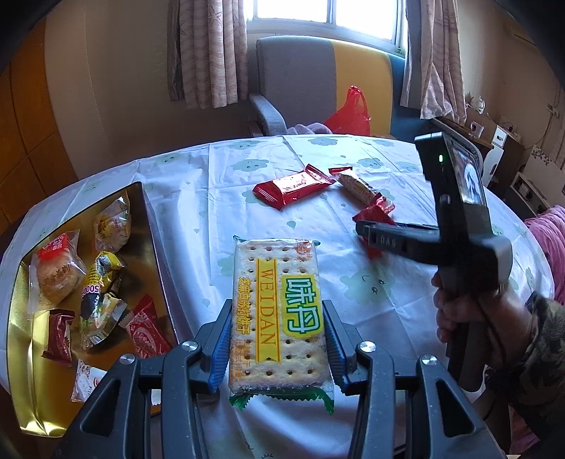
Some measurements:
what is distance of the spot at x=241, y=128 to the camera
Use inches. Roughly is fine. Answer: I'd estimate 48 inches.
what is distance of the spot at x=164, y=116 to the camera
Use inches. Roughly is fine. Answer: I'd estimate 41 inches.
what is distance of the spot at x=395, y=247 to the camera
Use inches. Roughly is fine. Answer: I'd estimate 6 inches.
what is distance of the spot at x=288, y=340 to the camera
Use inches. Roughly is fine. Answer: I'd estimate 4 inches.
what is distance of the spot at x=437, y=114 to the camera
Use inches. Roughly is fine. Answer: I'd estimate 39 inches.
what is distance of the spot at x=110, y=326 to the camera
Use inches. Roughly is fine. Answer: I'd estimate 6 inches.
Camera distance of the spot at x=298, y=290? Use inches. Roughly is fine. Answer: Its depth is about 4 inches.
What is the distance between the spot at x=164, y=116 and the spot at x=298, y=290, measured point to point? Use inches. Roughly is fine. Answer: approx 56 inches
